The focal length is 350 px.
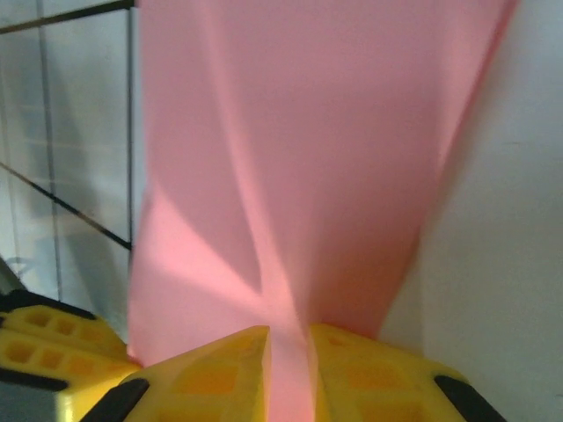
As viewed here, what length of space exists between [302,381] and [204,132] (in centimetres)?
8.1

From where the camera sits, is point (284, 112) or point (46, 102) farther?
point (46, 102)

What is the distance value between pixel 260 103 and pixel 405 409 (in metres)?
0.077

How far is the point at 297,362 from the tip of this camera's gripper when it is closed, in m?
0.011

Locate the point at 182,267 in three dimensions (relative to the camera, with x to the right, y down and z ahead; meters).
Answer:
(-0.037, 0.020, 0.131)

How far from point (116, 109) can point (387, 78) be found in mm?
122

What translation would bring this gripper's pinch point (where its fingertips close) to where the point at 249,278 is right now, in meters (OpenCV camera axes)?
(-0.012, -0.015, 0.014)

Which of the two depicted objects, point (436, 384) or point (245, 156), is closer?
point (436, 384)

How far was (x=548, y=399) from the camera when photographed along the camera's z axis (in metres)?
0.061

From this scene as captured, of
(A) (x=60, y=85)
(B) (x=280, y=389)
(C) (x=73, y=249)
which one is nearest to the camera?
(B) (x=280, y=389)

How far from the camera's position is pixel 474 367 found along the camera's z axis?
2.70 inches

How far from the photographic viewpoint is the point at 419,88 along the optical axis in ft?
0.223

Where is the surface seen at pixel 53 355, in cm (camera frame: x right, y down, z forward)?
(-9.6, 6.0, 14.5)

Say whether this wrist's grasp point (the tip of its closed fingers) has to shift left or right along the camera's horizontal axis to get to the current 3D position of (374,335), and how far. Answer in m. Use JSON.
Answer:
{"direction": "right", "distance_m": 0.020}

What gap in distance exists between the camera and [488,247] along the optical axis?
0.064 meters

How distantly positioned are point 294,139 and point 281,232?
2.5cm

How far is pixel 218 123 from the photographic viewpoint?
10.6 cm

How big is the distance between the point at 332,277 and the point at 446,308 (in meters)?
0.027

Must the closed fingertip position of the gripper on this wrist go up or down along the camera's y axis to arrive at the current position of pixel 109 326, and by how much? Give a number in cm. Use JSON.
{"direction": "down", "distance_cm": 2.2}

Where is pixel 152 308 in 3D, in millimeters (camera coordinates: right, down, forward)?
(-56, 41, 152)

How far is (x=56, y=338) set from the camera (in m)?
0.153

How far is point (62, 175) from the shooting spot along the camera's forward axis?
201 millimetres

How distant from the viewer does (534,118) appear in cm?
5.7

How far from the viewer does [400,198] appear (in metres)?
0.073

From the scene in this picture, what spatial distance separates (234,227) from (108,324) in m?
0.113

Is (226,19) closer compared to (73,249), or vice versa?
(226,19)

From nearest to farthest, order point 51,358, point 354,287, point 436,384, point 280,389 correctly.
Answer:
point 436,384, point 354,287, point 280,389, point 51,358
